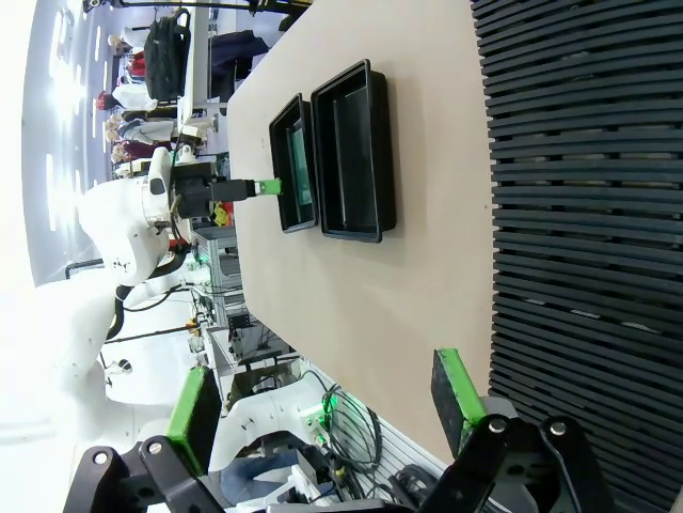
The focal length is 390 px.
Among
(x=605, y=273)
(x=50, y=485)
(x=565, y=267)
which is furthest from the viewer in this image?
(x=50, y=485)

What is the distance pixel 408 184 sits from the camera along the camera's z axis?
378 millimetres

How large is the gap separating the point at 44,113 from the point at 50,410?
3.422 meters

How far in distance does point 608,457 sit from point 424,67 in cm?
35.3

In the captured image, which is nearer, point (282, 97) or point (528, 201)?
point (528, 201)

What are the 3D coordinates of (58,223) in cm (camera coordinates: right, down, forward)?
(-357.3, -52.5, 392.0)

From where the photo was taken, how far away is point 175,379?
2441mm

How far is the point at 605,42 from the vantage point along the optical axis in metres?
0.159

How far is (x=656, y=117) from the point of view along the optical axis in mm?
145

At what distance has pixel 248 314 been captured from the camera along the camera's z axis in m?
2.720

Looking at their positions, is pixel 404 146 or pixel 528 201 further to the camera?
pixel 404 146

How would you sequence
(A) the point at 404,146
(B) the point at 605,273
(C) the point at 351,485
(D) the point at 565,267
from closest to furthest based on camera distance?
(B) the point at 605,273, (D) the point at 565,267, (A) the point at 404,146, (C) the point at 351,485

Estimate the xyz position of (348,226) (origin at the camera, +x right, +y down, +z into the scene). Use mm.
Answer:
(8, -50, 487)

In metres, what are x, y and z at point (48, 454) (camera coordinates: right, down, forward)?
(-2.892, 1.857, 2.674)

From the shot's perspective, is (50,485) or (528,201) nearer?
(528,201)

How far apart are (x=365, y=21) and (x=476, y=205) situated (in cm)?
25.9

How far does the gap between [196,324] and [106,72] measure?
5212 millimetres

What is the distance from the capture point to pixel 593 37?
165 millimetres

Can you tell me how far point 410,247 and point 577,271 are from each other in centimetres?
19.8

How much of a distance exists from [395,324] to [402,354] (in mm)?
36

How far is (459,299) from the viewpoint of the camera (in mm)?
339

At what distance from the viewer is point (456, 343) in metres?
0.349

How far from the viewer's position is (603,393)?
0.649ft
